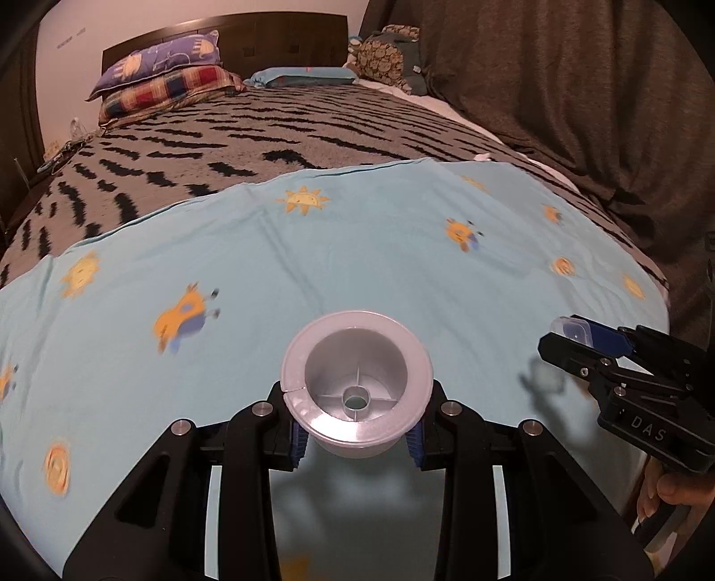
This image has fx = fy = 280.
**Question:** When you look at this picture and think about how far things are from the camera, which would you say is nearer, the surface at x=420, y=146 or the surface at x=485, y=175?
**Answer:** surface at x=485, y=175

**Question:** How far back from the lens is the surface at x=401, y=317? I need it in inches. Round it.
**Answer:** 8

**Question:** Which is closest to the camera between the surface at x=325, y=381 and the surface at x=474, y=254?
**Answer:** surface at x=325, y=381

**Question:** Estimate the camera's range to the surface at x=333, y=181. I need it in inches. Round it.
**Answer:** 13

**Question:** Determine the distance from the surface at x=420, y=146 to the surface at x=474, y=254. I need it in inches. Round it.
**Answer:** 14

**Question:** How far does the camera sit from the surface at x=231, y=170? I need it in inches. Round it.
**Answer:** 14

